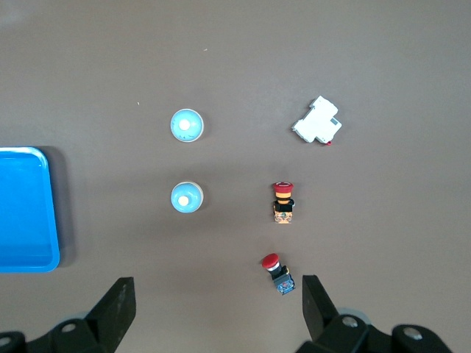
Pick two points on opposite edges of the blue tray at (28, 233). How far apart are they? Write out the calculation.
True size ~ 26.2 cm
Edge pixels: (29, 147), (29, 271)
Apparent size = 271 - 147 = 124 px
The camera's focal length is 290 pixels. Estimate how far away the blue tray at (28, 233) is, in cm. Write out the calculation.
Distance = focal length * true size / apparent size = 290 * 26.2 / 124 = 61.3 cm
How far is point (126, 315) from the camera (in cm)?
13.9
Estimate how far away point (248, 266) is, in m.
0.60
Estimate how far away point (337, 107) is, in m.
0.54
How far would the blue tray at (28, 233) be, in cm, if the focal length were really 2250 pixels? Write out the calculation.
Distance = focal length * true size / apparent size = 2250 * 26.2 / 124 = 475.4 cm
